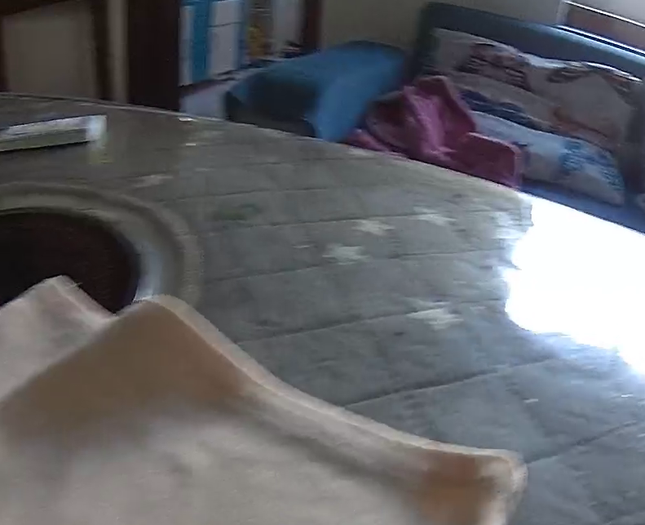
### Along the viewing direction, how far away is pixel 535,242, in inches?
16.2

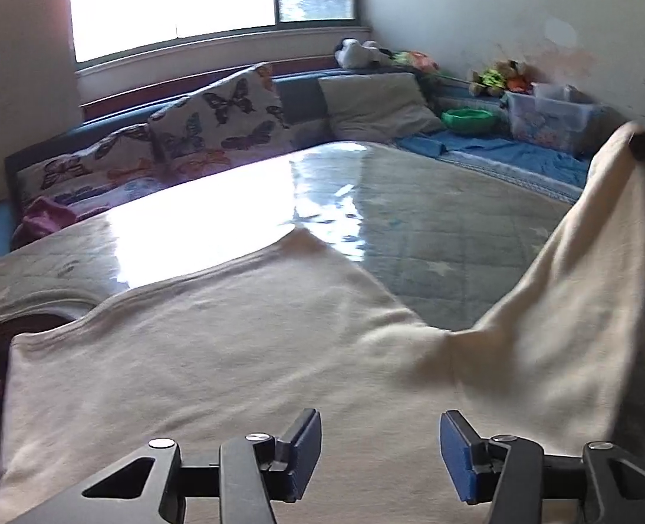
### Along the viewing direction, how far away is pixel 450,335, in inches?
9.4

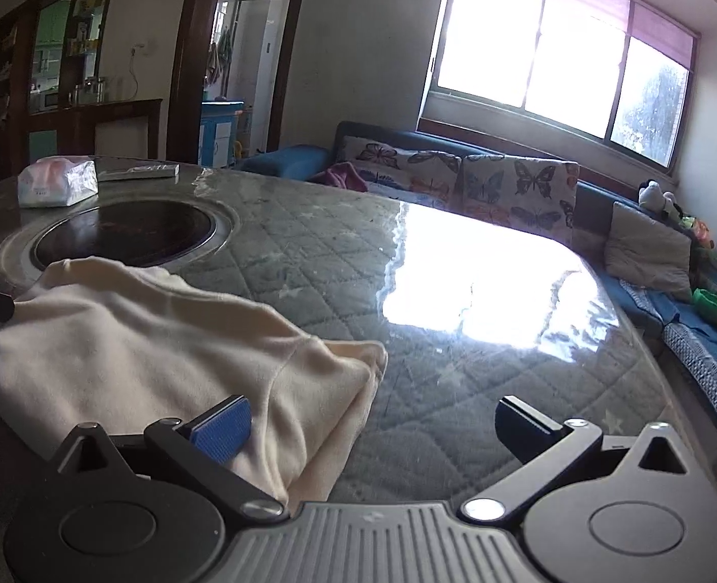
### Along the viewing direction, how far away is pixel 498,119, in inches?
89.5

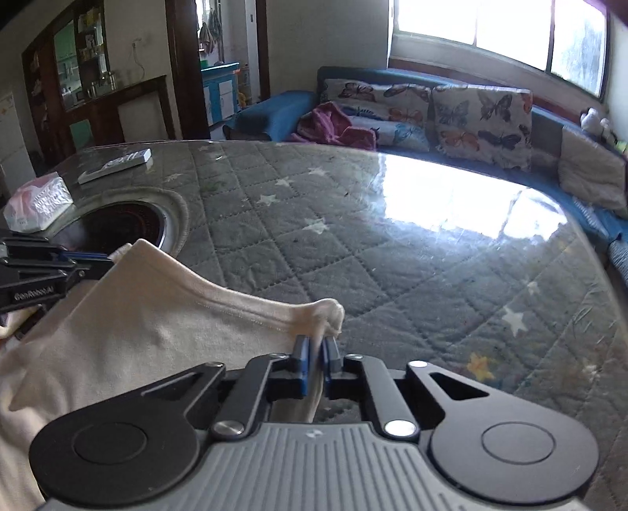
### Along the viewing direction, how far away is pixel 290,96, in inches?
54.2

